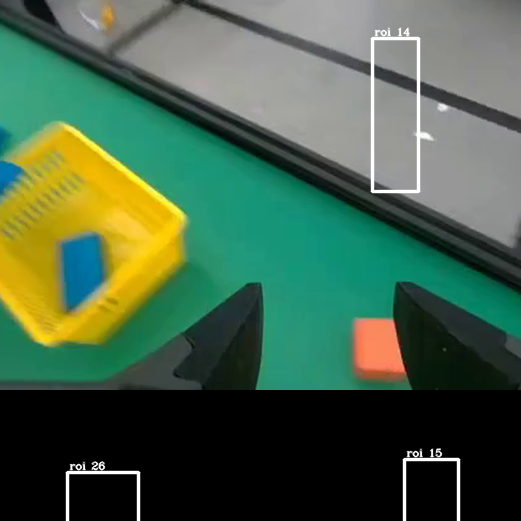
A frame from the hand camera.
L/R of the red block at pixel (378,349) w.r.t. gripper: right
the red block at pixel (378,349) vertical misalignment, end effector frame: 10 cm down
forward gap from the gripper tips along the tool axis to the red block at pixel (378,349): 11 cm
